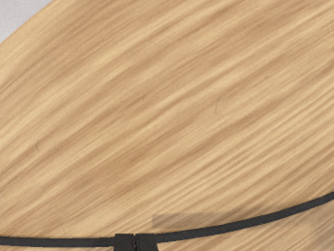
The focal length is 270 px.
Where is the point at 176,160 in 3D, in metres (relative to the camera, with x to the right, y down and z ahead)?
(0.005, 0.019, 0.151)

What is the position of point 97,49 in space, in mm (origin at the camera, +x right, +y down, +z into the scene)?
(-33, -38, 128)

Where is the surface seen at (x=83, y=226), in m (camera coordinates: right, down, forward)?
(-0.050, 0.061, 0.151)

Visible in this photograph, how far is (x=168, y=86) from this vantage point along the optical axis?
140mm

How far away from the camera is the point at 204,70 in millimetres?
141

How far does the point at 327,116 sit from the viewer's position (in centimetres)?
16.4

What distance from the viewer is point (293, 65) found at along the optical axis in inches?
5.90

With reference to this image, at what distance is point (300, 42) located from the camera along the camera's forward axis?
0.147m

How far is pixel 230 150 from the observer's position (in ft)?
0.511

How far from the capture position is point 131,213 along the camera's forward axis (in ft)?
0.507

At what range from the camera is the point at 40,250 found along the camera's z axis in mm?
150

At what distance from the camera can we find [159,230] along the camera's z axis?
6.35 inches
